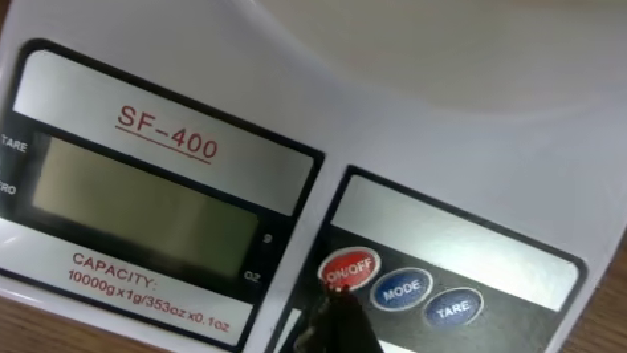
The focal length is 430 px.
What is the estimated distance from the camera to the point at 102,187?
0.332 feet

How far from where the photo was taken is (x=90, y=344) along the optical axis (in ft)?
0.41

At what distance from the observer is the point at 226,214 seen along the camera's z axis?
102 millimetres

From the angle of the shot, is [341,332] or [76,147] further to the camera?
[76,147]

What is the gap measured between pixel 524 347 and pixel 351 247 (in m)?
0.05

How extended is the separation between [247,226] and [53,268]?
0.05 meters

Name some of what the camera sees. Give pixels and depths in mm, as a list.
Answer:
- red button (350, 271): 106 mm

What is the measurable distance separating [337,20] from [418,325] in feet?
0.25

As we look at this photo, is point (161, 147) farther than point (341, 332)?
Yes

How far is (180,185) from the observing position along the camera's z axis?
101 mm

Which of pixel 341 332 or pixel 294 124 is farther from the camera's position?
pixel 294 124

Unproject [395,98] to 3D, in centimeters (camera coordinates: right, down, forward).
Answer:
(1.7, -1.6, 8.7)

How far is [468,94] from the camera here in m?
0.09

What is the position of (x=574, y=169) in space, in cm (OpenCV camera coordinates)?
(6.4, -0.2, 10.0)

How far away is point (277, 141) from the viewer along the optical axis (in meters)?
0.10

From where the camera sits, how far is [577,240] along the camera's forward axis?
104 millimetres

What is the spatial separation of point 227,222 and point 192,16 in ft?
0.15

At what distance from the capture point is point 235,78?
3.74 inches
